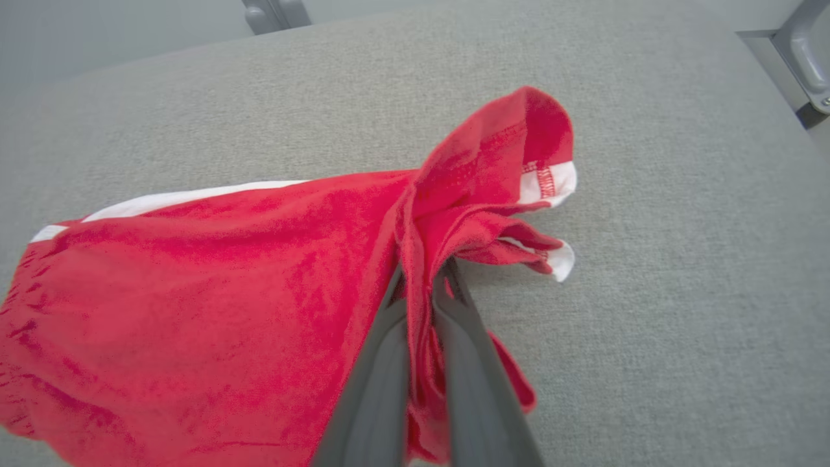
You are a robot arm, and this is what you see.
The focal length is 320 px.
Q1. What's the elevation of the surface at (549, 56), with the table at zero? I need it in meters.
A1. Its height is 0.000 m.

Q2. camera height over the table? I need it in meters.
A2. It's 0.169 m up.

